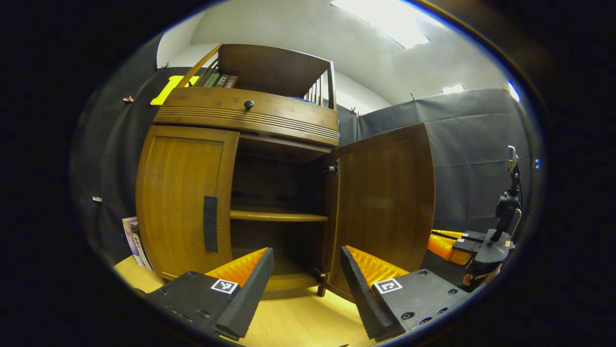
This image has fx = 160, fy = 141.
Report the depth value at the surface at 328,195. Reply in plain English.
About 0.451 meters from the camera.

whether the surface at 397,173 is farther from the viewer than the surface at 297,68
No.

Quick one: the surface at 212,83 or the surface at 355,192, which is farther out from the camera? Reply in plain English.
The surface at 212,83 is further.

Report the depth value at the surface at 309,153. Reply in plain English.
The camera is 0.493 meters from the surface at 309,153.

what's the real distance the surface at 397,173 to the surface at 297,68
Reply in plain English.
0.769 meters

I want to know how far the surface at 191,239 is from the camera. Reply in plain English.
Estimated at 0.274 meters.

